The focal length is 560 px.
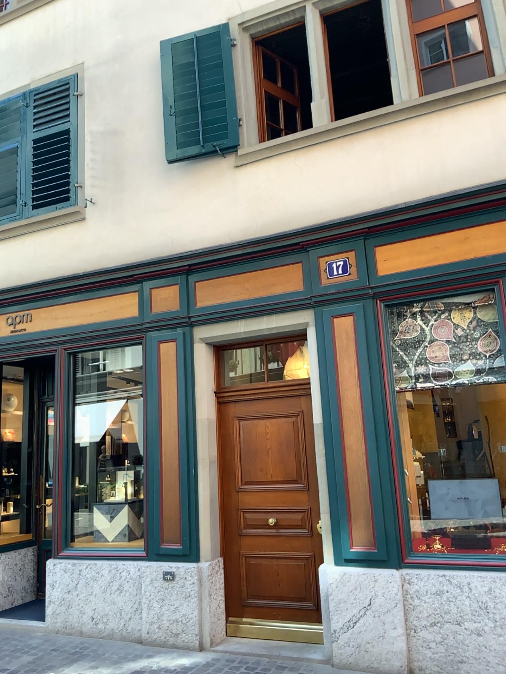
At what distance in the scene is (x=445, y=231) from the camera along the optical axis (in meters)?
4.45

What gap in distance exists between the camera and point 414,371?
4.57 metres

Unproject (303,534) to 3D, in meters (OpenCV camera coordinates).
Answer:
(0.43, 1.73, 4.89)

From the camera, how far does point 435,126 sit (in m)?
4.64

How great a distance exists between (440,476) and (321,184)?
8.83 feet

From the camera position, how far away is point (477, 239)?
4.35 m

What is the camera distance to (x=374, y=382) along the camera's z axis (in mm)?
4539

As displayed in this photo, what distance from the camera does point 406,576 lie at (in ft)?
13.7

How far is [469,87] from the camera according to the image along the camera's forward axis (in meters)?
4.55

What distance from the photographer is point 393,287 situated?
4598mm

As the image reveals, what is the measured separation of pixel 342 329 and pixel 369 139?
1668 mm

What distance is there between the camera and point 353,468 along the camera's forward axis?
4.49 meters

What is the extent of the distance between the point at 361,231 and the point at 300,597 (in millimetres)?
3158

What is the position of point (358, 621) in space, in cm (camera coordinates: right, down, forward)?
(78, 215, 423)

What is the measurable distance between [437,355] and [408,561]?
1.59 m

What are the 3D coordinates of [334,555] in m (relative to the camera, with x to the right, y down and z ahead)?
(0.63, 1.73, 4.41)
